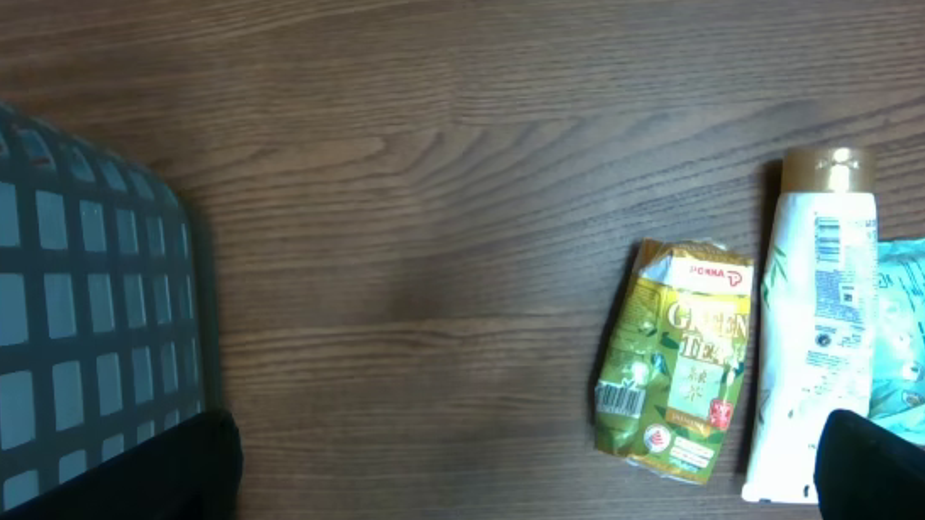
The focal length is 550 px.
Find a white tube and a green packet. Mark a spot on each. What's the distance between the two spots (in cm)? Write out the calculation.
White tube: at (819, 287), depth: about 30.5 cm
Green packet: at (670, 385), depth: about 31.0 cm
Offset across the image: about 9.9 cm
Depth offset = 31.0 - 30.5 = 0.5 cm
Total distance = sqrt(offset across the image^2 + depth offset^2) = sqrt(9.9^2 + 0.5^2) = 9.9 cm
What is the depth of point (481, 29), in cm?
36.6
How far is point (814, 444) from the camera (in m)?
0.087
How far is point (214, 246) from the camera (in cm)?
36.8
